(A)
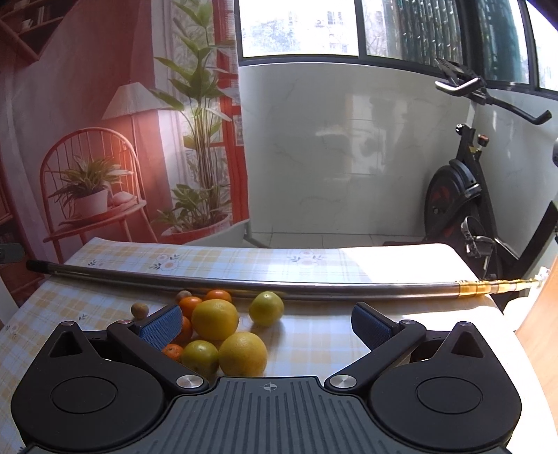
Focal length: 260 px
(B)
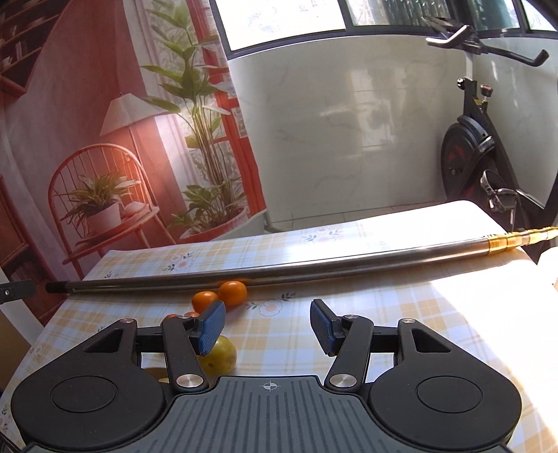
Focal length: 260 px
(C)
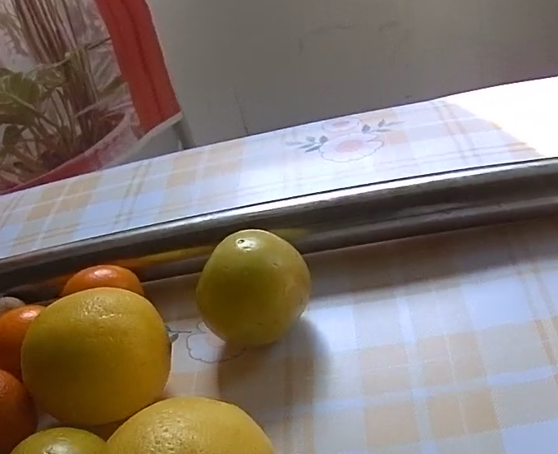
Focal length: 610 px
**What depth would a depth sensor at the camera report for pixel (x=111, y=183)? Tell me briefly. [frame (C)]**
The camera sees pixel (x=111, y=183) at a depth of 41 cm.

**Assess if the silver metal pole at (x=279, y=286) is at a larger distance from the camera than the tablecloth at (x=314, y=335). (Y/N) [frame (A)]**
Y

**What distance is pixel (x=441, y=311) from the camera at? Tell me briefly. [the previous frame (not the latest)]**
Pixel (x=441, y=311) has a depth from the camera of 25 cm.

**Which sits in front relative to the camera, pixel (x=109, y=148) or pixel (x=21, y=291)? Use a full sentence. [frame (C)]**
Of pixel (x=109, y=148) and pixel (x=21, y=291), the camera is closer to pixel (x=21, y=291).

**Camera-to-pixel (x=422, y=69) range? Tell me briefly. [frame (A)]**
In camera coordinates, pixel (x=422, y=69) has a depth of 99 cm.

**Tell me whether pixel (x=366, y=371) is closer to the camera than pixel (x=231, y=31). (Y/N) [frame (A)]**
Y

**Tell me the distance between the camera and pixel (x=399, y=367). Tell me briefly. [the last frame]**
Pixel (x=399, y=367) has a depth from the camera of 23 cm.

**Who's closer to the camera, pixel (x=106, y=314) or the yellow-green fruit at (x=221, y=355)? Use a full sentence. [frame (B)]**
Of pixel (x=106, y=314) and the yellow-green fruit at (x=221, y=355), the camera is closer to the yellow-green fruit at (x=221, y=355).

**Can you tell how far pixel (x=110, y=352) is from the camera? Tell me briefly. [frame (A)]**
The depth of pixel (x=110, y=352) is 8 cm.

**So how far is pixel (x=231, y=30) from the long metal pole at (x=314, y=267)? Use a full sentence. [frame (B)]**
Measured in 3D, the distance from pixel (x=231, y=30) to the long metal pole at (x=314, y=267) is 147 cm.

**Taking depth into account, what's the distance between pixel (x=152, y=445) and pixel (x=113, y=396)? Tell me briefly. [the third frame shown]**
Going straight from pixel (x=152, y=445) to pixel (x=113, y=396) covers 10 cm.

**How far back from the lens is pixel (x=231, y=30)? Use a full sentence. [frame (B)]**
By my estimate, pixel (x=231, y=30) is 109 cm from the camera.

